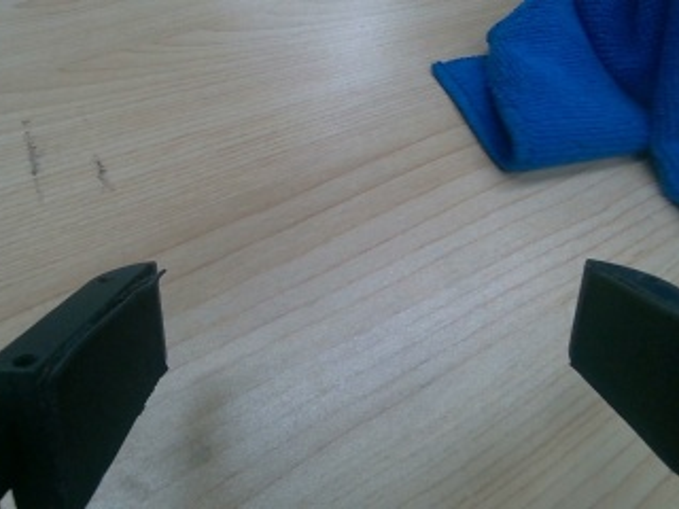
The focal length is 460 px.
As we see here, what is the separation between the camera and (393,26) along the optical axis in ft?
0.698

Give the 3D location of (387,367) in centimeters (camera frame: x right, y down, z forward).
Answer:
(1.3, 3.1, 12.7)

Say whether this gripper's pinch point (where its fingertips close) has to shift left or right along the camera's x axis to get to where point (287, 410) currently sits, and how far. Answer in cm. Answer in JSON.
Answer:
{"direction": "left", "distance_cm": 1.8}

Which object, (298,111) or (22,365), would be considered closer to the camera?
(22,365)

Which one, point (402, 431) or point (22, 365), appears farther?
point (402, 431)

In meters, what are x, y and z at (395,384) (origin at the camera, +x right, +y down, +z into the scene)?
(0.015, 0.035, 0.125)

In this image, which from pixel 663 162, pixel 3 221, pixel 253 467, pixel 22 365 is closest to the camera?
pixel 22 365

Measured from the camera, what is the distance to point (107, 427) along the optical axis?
0.071 metres

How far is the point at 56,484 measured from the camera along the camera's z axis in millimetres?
59

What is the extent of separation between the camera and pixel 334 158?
0.547 feet

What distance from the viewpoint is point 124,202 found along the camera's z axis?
0.492 ft

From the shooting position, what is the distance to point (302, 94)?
18.4 cm

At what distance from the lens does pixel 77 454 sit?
0.063 metres

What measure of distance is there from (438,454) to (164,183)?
120 mm

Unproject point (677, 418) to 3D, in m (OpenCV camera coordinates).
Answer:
(0.051, 0.025, 0.071)

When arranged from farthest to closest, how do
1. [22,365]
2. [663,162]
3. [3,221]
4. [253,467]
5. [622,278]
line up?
1. [663,162]
2. [3,221]
3. [253,467]
4. [622,278]
5. [22,365]

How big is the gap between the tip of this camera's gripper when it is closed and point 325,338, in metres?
0.025

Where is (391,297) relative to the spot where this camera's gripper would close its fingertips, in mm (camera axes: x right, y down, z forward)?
(11, 6, 25)

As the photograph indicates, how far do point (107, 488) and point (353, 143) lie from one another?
0.432 feet

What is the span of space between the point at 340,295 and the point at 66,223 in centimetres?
9.1

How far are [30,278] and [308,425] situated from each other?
93 millimetres

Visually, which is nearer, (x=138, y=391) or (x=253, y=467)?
(x=138, y=391)

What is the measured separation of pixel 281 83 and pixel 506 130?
0.295 ft

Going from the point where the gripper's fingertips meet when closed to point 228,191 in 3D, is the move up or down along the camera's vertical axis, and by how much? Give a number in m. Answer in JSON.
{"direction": "up", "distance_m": 0.029}

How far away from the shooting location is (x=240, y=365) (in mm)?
125

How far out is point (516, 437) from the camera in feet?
0.395

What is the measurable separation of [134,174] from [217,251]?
4.4 centimetres
